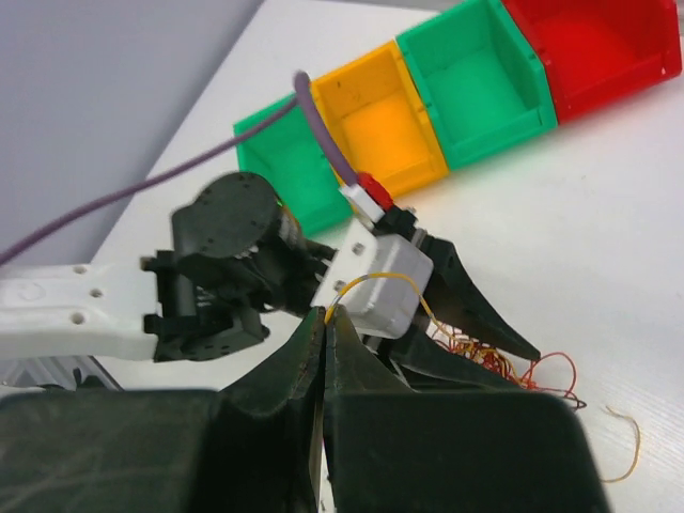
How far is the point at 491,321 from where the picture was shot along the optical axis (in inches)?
10.68

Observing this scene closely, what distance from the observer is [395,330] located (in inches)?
8.15

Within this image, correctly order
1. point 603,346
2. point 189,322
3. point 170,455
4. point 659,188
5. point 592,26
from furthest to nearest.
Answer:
point 592,26 > point 659,188 > point 603,346 > point 189,322 > point 170,455

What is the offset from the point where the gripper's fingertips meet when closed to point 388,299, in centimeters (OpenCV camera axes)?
(2.6, -0.1, 4.9)

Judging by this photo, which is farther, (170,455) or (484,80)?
(484,80)

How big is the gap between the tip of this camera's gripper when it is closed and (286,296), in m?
0.12

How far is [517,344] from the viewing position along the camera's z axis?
0.912ft

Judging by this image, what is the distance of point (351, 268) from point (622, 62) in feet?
1.46

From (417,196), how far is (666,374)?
299 millimetres

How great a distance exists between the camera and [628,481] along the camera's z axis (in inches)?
13.45

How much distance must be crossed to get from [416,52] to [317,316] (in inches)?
19.14

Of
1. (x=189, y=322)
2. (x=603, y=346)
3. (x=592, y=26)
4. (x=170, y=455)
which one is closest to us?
(x=170, y=455)

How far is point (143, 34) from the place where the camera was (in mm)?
653

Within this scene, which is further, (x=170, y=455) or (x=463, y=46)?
(x=463, y=46)

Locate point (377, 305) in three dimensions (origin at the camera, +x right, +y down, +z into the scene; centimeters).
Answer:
(1.5, 2.1, 19.4)

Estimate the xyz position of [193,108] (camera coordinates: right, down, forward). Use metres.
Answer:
(-0.269, -0.271, 0.750)

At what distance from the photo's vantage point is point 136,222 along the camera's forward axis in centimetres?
70.7

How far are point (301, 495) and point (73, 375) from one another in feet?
2.24

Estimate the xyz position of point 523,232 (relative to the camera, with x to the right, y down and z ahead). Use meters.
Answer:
(0.189, -0.029, 0.445)

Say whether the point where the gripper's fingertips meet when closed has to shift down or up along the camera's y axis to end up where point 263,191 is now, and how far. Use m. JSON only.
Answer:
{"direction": "up", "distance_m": 0.057}

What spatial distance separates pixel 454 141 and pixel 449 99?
65mm

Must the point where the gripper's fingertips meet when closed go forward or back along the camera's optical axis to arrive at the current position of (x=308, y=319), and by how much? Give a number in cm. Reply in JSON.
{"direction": "back", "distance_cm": 2.3}

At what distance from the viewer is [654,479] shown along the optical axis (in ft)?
1.10

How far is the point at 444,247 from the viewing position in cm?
24.3

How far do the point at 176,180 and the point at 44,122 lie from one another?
0.20 m

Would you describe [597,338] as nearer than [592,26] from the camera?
Yes

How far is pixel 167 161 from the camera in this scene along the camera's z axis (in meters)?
0.73
